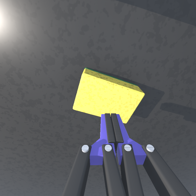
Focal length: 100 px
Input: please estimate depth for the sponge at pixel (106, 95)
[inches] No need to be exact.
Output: 5
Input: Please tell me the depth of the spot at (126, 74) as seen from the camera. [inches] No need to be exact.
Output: 6
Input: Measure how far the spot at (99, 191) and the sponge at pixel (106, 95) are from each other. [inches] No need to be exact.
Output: 16
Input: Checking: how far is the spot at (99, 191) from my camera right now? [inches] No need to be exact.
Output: 14
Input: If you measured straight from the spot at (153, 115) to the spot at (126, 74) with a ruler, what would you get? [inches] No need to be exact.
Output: 4
